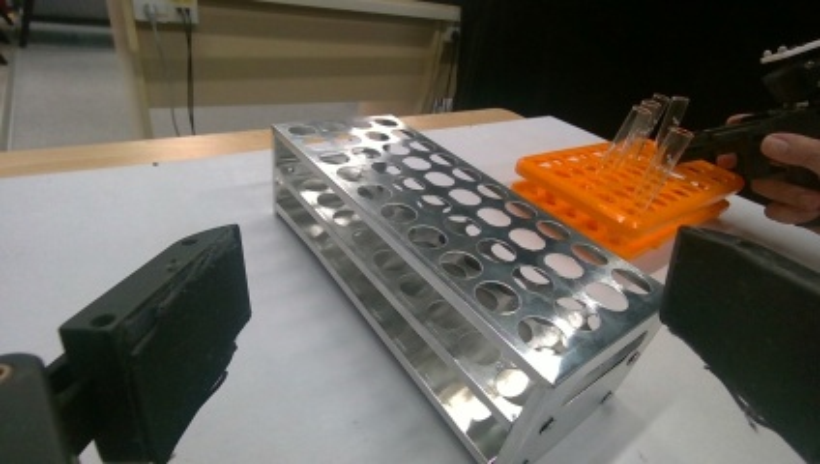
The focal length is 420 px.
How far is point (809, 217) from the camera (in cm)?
37.7
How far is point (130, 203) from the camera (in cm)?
31.5
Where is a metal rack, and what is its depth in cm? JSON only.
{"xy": [511, 314], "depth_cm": 16.4}
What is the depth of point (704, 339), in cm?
8.2
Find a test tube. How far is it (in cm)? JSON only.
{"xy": [673, 145], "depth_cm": 29.4}
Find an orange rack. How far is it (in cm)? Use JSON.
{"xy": [583, 192], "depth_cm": 34.4}
